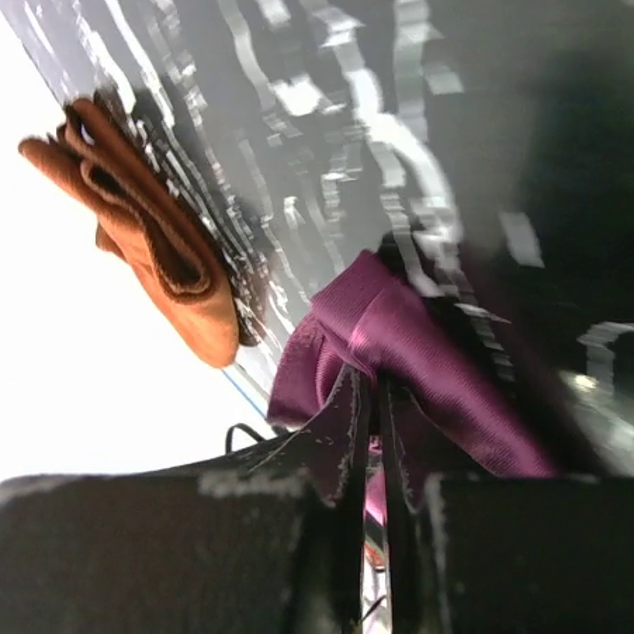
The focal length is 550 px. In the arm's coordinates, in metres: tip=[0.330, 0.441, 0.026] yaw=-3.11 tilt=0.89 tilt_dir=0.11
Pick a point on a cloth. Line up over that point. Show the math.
Cloth: pixel (87, 159)
Going straight down, the gripper lands at: (412, 347)
Gap right in the picture: about -0.222 m
Gap up in the picture: about -0.055 m (measured parallel to the ground, though from here the point appears above the landing spot)
Picture right, in the arm's axes = (cos(yaw), sin(yaw)) = (cos(-3.11), sin(-3.11)) = (-1.000, -0.032)
Picture up, in the arm's axes = (-sin(yaw), cos(yaw)) = (0.032, -1.000)
Move = gap right * picture right + gap up * picture up = -0.222 * (-1.000, -0.032) + (-0.055) * (0.032, -1.000) = (0.220, 0.062) m
Target = tip + move = (0.330, 0.441) + (0.220, 0.062) = (0.550, 0.503) m
Distance to move = sqrt(0.220^2 + 0.062^2) = 0.229 m
Lined up already (within 0.02 m)? 0.229 >= 0.02, so no
